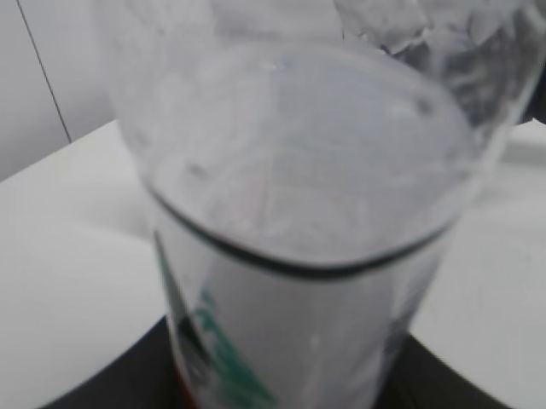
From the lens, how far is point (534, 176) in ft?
1.11

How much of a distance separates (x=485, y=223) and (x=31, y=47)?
17.46 inches

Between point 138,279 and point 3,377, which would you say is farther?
point 138,279

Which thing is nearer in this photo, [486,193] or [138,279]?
[138,279]

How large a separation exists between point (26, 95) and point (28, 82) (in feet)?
0.04

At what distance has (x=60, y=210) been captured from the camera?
33.3 centimetres

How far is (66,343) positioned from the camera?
223 millimetres

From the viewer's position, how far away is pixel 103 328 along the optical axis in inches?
9.11

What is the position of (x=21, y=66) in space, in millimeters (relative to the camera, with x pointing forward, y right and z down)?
(418, -249, -123)

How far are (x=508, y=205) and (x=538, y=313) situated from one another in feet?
0.34

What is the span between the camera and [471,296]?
23.7 cm

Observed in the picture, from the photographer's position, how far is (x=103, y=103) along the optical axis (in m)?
0.52

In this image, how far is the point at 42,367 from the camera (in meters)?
0.21

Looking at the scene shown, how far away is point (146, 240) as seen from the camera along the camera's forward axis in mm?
296

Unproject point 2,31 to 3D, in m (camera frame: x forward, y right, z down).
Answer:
(0.395, -0.253, -0.149)

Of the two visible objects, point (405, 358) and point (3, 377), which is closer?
point (405, 358)

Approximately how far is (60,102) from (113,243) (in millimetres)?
250
